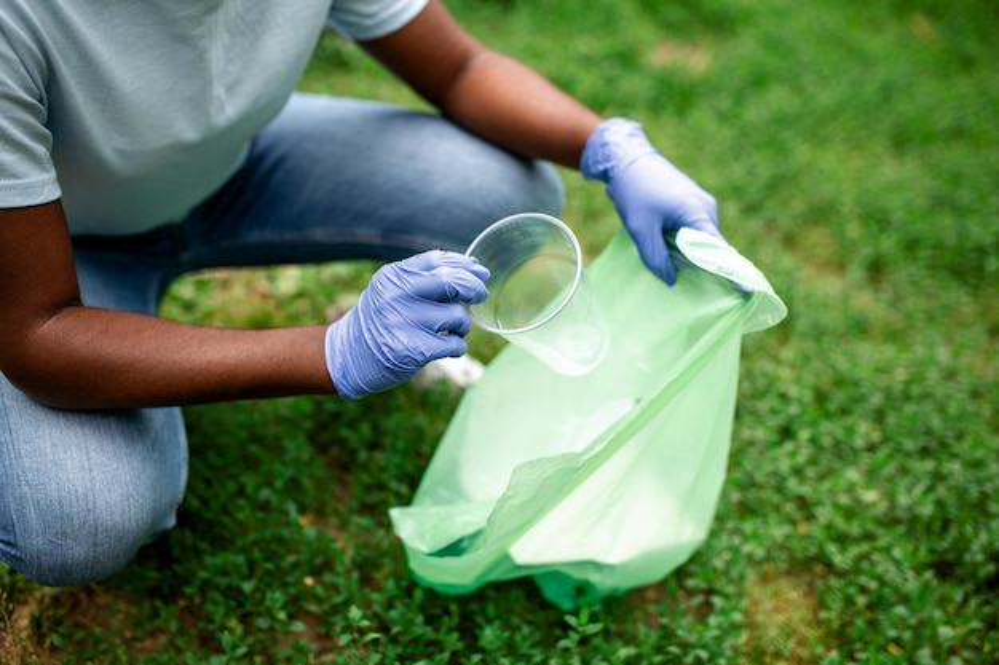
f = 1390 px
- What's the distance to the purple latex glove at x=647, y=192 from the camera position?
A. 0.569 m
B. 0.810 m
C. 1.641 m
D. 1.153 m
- D
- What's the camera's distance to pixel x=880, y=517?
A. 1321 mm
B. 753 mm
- A
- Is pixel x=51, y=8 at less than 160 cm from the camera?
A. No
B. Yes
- B
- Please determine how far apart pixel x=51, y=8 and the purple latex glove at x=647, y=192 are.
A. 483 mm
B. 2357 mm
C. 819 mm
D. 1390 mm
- A
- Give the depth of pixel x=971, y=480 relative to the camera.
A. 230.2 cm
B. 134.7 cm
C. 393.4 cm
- B
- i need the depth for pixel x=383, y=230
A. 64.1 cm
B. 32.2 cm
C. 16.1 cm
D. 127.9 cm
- D
